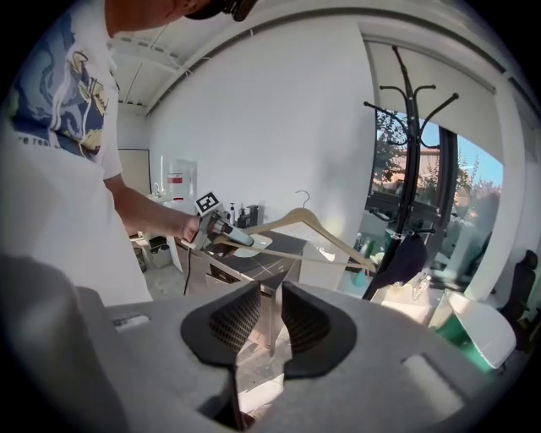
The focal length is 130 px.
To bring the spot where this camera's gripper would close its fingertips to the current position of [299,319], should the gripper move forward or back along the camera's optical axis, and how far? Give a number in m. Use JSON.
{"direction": "back", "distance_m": 0.028}

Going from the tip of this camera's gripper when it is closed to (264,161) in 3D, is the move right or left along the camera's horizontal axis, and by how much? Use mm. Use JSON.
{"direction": "left", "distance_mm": 43}

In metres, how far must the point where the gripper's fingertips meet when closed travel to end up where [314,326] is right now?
0.06

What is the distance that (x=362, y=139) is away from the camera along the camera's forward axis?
0.55m

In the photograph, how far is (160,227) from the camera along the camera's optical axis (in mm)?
265

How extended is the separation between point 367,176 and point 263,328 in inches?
38.55

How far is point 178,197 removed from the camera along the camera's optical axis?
1.18 metres

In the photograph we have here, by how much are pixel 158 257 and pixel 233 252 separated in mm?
1688

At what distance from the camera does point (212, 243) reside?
12.33 inches

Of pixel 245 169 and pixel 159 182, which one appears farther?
pixel 159 182

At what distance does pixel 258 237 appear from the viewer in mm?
826

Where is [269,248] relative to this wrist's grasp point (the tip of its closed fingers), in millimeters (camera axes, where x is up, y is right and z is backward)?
(-116, -5, -597)

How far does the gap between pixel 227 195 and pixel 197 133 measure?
841 mm

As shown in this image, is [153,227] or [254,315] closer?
[254,315]

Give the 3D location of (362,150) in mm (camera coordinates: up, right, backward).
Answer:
(373, 497, -564)

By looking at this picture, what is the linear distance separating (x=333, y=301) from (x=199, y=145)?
154.2cm

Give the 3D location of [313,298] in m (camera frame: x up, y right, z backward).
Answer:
(-0.054, 0.028, -0.076)

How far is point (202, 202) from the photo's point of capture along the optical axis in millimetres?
313

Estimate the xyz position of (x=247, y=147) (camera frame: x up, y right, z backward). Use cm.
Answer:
(53.0, -18.1, -88.0)

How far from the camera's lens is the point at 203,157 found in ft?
3.69

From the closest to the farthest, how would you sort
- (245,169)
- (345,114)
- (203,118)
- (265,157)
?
(345,114) → (265,157) → (245,169) → (203,118)

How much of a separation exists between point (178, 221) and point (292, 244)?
612mm

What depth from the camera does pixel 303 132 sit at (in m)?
0.68

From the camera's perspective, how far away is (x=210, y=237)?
0.30 m

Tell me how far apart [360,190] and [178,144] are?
2.03 m

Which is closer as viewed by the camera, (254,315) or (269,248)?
(254,315)

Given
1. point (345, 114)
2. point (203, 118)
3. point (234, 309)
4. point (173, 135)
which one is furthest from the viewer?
point (173, 135)
